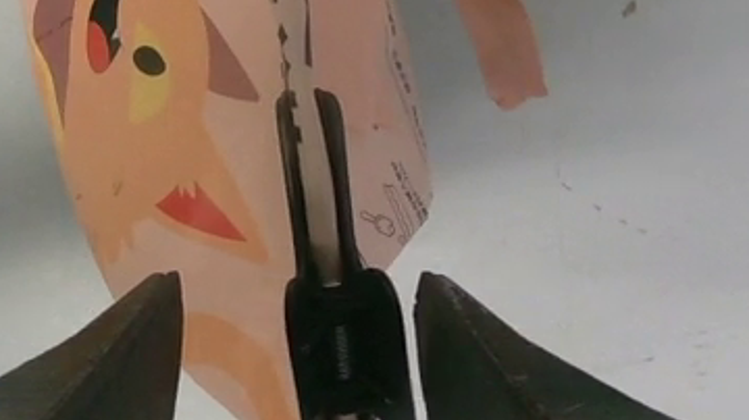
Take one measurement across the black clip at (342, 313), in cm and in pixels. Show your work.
Real size ≈ 2.4 cm
Edge pixels: (285, 322), (400, 304)
Apparent size = √((400 − 285)² + (322 − 304)²) = 116 px
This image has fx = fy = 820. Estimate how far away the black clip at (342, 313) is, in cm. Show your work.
Depth = focal length × real size ÷ apparent size = 820 × 2.4 ÷ 116 = 17.0 cm
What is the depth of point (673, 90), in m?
0.368
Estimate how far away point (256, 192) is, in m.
0.195
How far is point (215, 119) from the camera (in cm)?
20.2
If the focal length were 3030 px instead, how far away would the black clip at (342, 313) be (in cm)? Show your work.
Depth = focal length × real size ÷ apparent size = 3030 × 2.4 ÷ 116 = 62.7 cm
